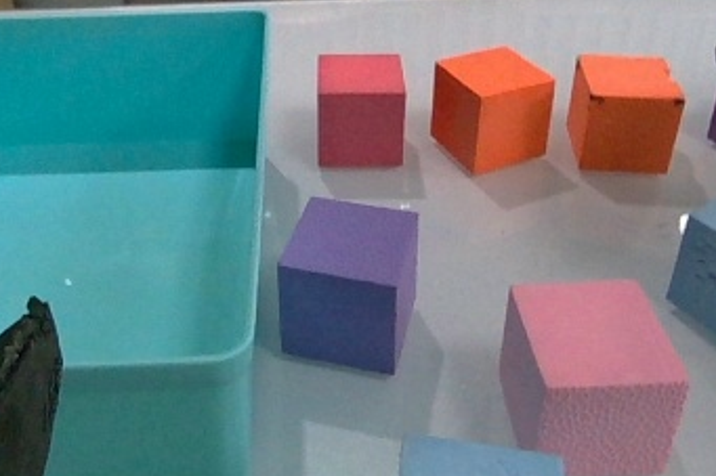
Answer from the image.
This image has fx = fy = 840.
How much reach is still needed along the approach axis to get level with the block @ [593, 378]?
about 16.2 cm
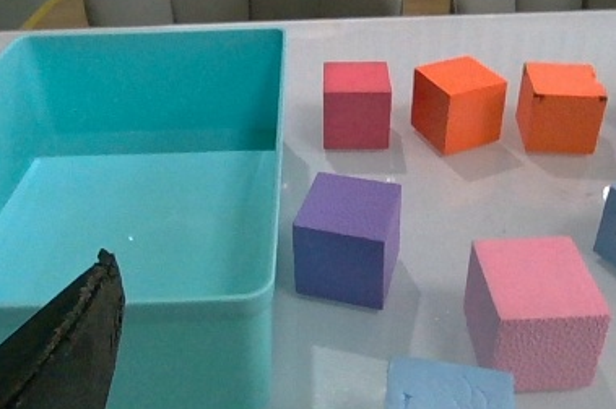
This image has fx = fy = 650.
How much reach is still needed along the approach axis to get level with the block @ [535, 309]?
about 16.6 cm
